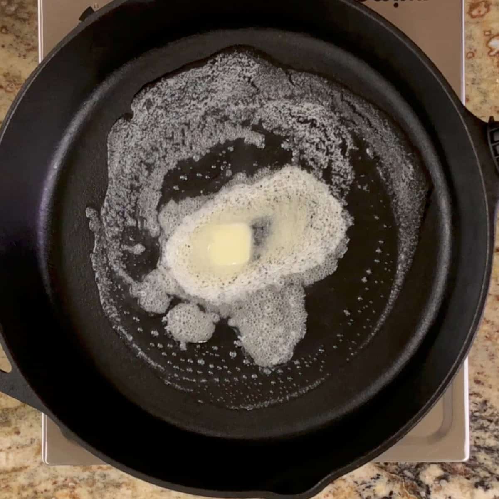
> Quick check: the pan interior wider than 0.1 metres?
yep
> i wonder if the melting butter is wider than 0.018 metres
yep
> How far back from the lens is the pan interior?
0.521 metres
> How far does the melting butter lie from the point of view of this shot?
0.519 metres
